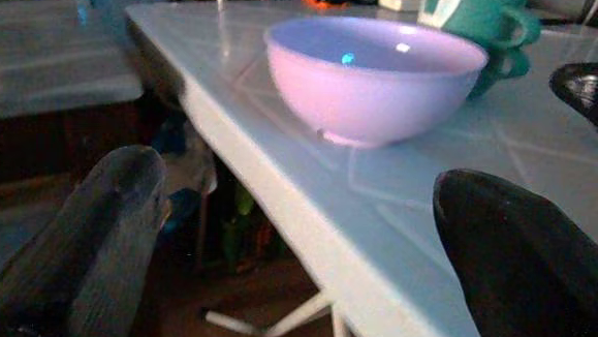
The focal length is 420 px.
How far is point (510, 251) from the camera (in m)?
0.071
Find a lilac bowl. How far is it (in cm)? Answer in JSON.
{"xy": [369, 82], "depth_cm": 22.0}
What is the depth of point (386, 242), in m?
0.198
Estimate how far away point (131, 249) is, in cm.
7.7
